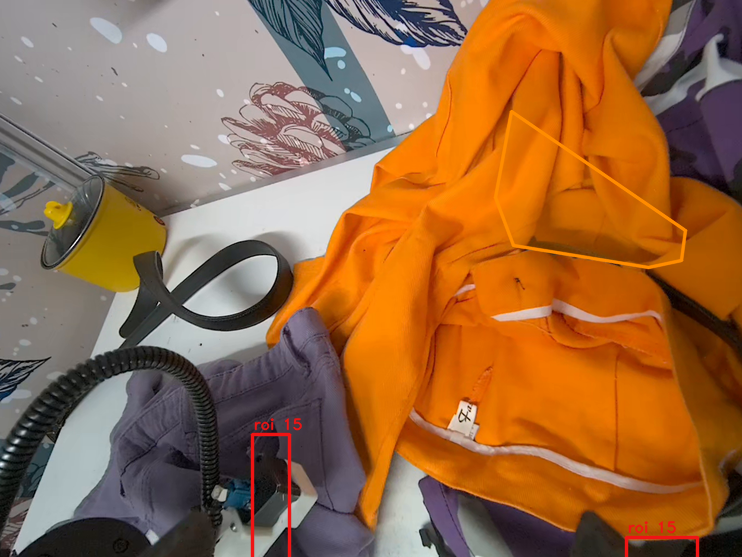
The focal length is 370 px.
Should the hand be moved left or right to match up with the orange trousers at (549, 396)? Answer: Right
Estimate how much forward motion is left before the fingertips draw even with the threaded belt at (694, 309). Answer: Approximately 5 in
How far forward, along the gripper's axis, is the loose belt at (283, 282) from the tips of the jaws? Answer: Approximately 15 in
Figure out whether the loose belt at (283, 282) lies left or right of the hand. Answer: Left
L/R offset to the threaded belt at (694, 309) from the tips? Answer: Right: 7 in
